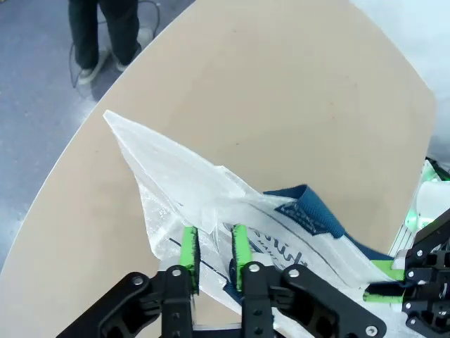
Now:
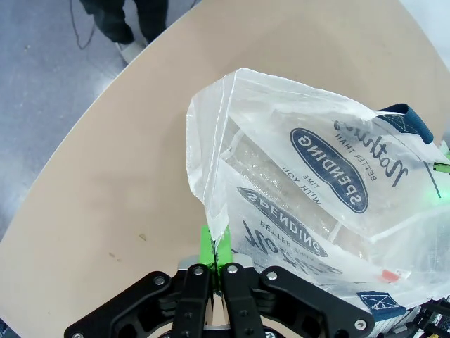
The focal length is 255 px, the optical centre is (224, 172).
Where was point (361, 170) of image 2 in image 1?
hidden
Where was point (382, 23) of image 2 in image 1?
[345, 52]
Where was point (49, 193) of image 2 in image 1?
[16, 282]
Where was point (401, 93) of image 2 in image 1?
[370, 134]
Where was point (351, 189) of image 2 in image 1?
hidden
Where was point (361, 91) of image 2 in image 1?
[317, 145]
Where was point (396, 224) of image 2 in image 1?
hidden
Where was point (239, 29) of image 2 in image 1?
[167, 100]
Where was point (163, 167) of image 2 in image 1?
[106, 261]
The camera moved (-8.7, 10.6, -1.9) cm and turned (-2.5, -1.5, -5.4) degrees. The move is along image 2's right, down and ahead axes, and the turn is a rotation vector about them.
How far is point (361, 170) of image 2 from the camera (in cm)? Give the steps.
Match in image 1: hidden, so can't triangulate
Depth ≈ 28.3 cm
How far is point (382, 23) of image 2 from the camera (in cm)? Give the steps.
Match in image 1: (345, 52)
Lens distortion: too large to triangulate
Depth ≈ 43.2 cm
